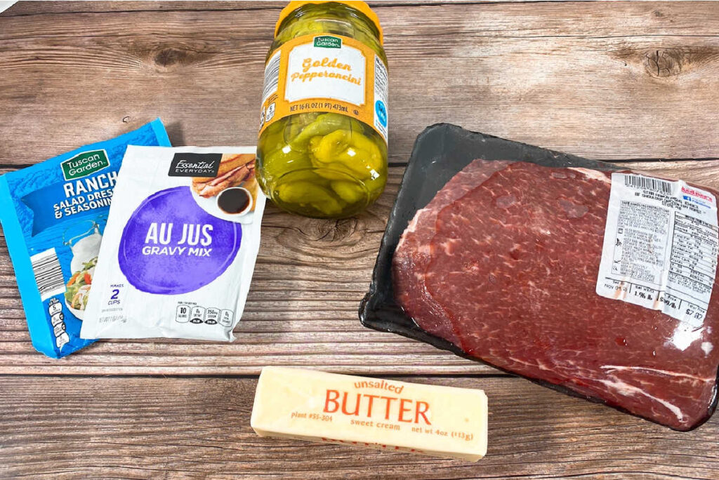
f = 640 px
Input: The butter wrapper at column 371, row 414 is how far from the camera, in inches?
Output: The estimated depth of the butter wrapper at column 371, row 414 from the camera is 13.3 in.
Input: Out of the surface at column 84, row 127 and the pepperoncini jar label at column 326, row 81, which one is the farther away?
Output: Between the surface at column 84, row 127 and the pepperoncini jar label at column 326, row 81, the one lying at greater depth is the surface at column 84, row 127.
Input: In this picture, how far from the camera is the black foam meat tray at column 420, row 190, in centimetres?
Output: The black foam meat tray at column 420, row 190 lies at roughly 38.3 cm from the camera.
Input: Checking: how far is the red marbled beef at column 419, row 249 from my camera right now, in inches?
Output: The range from the camera to the red marbled beef at column 419, row 249 is 14.3 in.
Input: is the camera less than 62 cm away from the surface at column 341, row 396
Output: yep
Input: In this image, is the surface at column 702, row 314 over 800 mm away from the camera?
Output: nope
